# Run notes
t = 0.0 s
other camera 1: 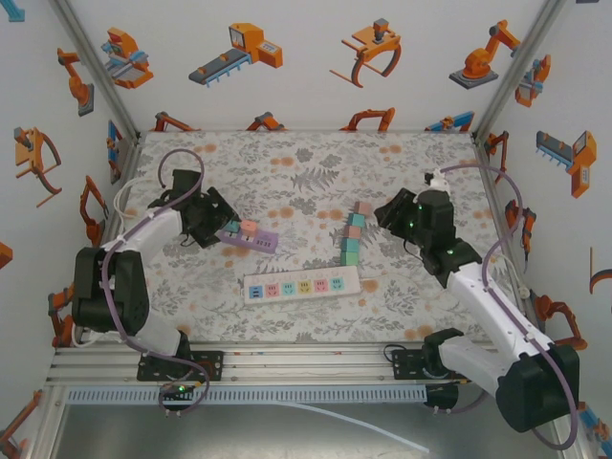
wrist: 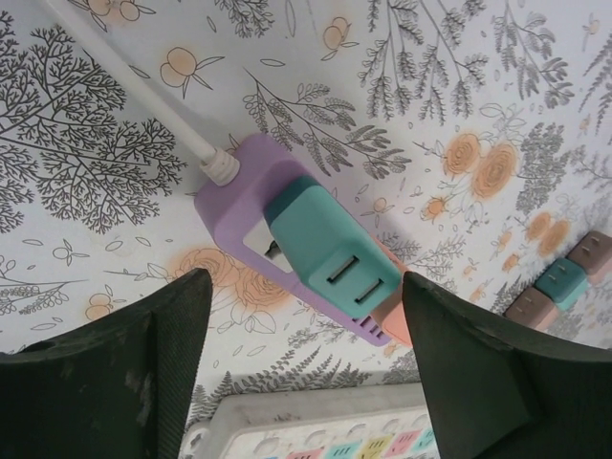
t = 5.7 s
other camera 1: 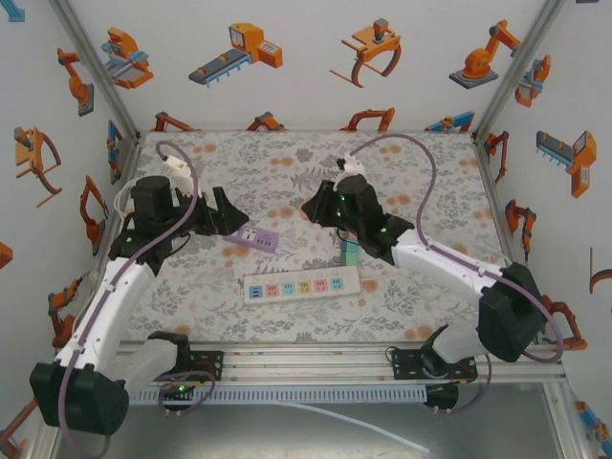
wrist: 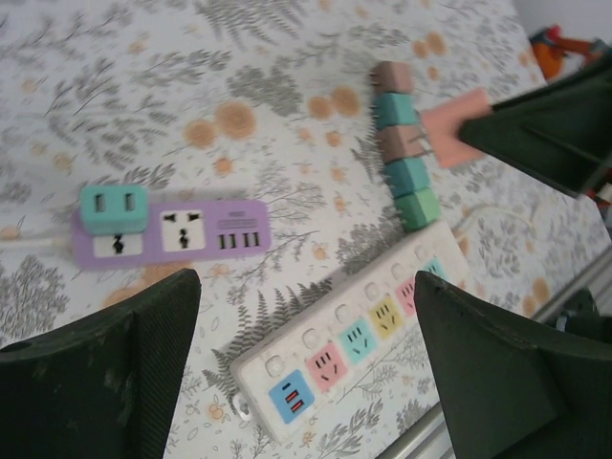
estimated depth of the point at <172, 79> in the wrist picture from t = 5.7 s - 36.2 cm
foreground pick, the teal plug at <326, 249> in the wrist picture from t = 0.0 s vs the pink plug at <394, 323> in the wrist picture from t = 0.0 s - the teal plug
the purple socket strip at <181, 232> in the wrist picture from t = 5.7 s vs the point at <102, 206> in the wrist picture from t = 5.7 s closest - the point at <102, 206> in the wrist picture from t = 5.7 s
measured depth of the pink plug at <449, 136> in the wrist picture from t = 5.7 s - 24.9 cm
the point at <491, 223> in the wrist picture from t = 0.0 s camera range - 29.2 cm
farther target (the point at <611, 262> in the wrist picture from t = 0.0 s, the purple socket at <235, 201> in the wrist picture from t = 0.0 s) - the point at <611, 262> in the wrist picture from t = 0.0 s
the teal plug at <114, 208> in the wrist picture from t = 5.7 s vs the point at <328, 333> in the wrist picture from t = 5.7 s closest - the teal plug at <114, 208> in the wrist picture from t = 5.7 s
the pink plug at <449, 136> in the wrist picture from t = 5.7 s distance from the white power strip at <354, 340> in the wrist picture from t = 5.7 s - 21.1 cm
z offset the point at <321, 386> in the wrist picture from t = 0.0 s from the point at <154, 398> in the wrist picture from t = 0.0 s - 20.1 cm
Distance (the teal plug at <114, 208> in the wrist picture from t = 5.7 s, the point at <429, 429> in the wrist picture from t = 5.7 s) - 40.4 cm
